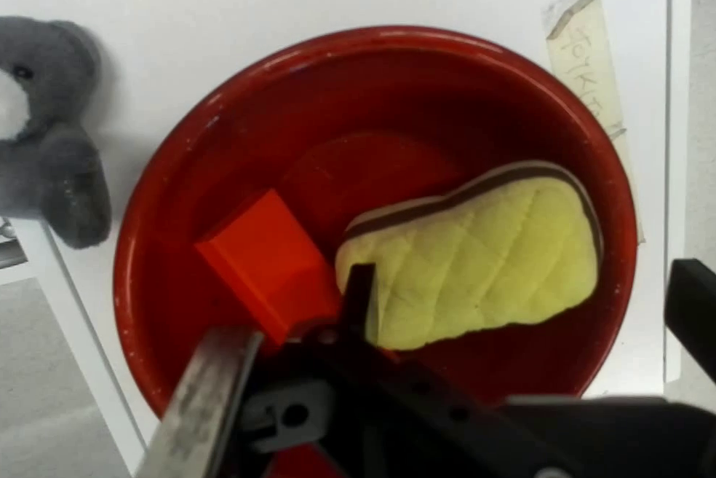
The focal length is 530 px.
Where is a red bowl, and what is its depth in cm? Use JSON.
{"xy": [393, 87], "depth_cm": 16.9}
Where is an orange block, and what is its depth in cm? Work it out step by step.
Location: (273, 261)
Edges: (238, 299), (314, 244)
Apparent span = √((314 − 238)² + (299 − 244)²) = 94 px
Real span ≈ 3.1 cm
Depth = focal length × real span / apparent span = 530 × 3.1 / 94 = 17.5 cm
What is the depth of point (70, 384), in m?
1.138
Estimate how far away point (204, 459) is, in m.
0.081
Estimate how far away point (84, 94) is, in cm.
16.1
